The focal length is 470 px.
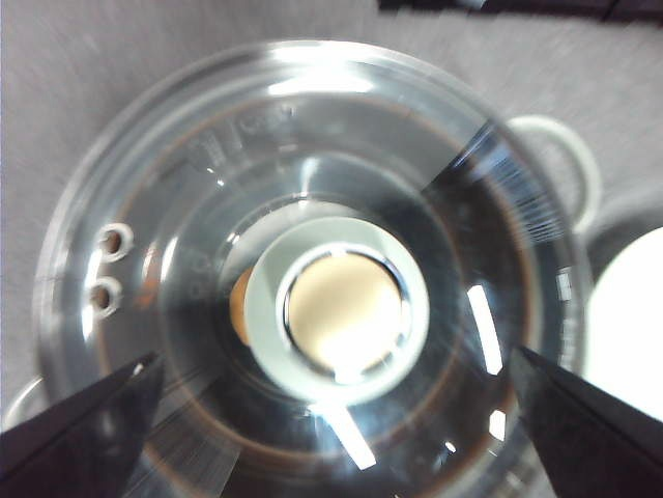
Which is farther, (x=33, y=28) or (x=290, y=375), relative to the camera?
(x=33, y=28)

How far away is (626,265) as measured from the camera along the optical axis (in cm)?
36.1

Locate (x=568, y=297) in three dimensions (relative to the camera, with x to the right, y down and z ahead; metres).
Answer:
(0.106, 0.023, 0.225)

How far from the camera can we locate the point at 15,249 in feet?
1.090

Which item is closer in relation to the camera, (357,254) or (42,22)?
(357,254)

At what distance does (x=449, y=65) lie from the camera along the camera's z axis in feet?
1.229

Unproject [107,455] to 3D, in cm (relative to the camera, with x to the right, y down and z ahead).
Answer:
(-4.1, 3.6, 8.3)

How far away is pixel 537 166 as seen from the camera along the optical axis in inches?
8.90

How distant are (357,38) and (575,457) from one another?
350 millimetres

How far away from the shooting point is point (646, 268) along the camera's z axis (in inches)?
14.61

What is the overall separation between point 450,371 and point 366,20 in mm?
271

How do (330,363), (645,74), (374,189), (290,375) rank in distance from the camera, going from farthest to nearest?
(645,74)
(374,189)
(290,375)
(330,363)

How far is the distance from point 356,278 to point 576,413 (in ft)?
0.272

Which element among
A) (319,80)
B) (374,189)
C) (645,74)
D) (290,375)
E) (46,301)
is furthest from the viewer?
(645,74)

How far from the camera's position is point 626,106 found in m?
0.387

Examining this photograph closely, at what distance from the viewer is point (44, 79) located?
1.128 feet

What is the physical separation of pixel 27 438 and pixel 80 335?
14.9 cm

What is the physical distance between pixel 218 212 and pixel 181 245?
28 mm

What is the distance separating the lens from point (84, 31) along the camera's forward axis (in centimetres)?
35.0

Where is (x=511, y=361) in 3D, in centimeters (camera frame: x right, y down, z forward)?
(4.0, 2.7, 11.3)

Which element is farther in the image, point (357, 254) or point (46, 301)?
point (46, 301)

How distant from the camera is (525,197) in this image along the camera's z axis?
23.1cm
